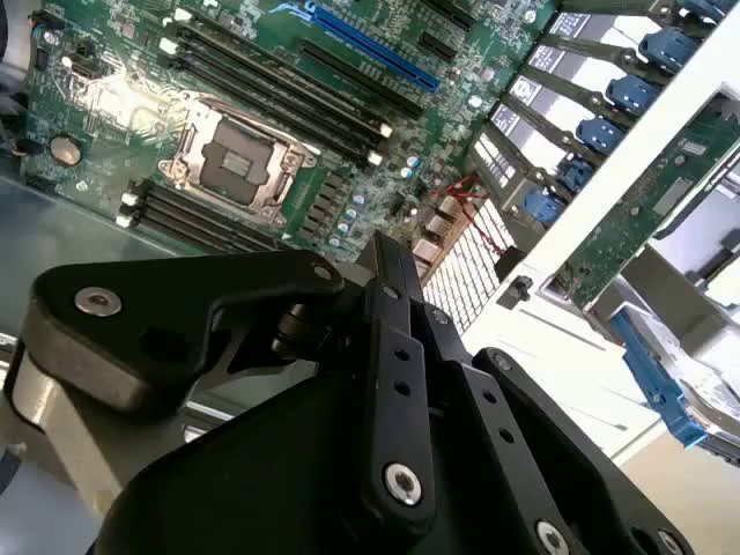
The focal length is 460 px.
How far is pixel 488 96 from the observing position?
31.1 cm

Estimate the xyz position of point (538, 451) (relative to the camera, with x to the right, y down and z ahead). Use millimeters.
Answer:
(36, 37, 97)

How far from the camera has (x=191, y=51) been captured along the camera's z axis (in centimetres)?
29.3

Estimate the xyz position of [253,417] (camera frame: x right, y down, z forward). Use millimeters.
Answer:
(-18, 22, 71)

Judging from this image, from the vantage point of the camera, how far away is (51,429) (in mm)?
69

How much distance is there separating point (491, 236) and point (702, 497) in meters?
2.523

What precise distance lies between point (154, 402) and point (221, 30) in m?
0.291

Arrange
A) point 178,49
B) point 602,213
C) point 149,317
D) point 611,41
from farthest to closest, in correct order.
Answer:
point 611,41, point 178,49, point 602,213, point 149,317

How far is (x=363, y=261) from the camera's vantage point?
14.8 centimetres

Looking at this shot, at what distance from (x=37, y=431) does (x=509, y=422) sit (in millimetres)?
80

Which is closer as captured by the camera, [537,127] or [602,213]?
[602,213]

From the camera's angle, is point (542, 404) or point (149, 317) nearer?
point (149, 317)

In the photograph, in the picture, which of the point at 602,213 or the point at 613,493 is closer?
the point at 613,493

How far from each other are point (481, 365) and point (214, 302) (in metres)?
0.067

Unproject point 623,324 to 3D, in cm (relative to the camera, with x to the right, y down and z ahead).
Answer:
(20.8, 3.9, 37.1)

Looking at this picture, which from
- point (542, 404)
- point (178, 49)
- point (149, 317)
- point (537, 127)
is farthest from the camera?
point (178, 49)

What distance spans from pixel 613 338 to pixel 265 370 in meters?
0.274

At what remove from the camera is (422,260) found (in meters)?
0.346

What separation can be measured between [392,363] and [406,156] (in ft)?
0.879

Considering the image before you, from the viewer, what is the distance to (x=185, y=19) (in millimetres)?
279

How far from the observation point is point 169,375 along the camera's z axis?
66mm

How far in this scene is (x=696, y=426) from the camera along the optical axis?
0.286m

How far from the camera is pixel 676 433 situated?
0.963ft
